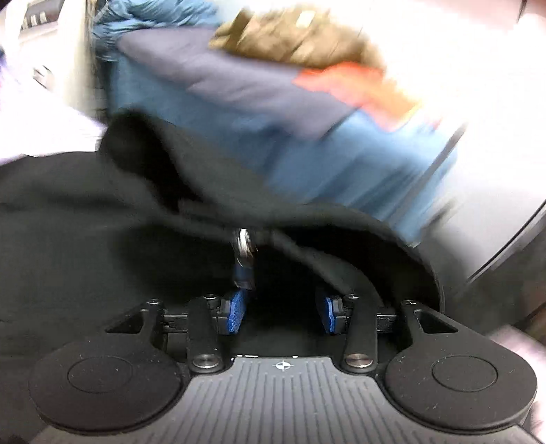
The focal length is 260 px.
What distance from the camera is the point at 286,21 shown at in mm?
701

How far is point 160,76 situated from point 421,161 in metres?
0.86

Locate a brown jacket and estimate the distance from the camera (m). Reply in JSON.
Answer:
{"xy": [295, 38], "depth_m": 0.674}

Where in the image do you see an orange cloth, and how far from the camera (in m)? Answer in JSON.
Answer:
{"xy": [346, 83], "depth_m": 0.487}

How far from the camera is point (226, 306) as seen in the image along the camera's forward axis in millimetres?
93

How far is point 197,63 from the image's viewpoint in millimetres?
650

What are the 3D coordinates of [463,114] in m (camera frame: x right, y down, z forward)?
(0.745, -0.422, 0.750)

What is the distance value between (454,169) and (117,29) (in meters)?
1.80

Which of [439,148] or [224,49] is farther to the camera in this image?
[224,49]

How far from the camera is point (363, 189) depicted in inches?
19.67

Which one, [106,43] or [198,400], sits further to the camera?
[106,43]

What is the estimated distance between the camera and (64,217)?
16.5 centimetres

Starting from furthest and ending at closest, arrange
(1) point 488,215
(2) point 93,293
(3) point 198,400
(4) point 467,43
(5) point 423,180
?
(1) point 488,215 → (4) point 467,43 → (5) point 423,180 → (2) point 93,293 → (3) point 198,400

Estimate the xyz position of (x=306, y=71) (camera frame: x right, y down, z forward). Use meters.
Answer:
(0.085, -0.390, 0.590)

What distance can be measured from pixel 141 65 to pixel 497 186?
5.067ft

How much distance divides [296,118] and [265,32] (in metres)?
0.47

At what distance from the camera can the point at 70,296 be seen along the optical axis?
0.402ft

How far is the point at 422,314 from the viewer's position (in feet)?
0.25

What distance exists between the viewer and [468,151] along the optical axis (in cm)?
79.2
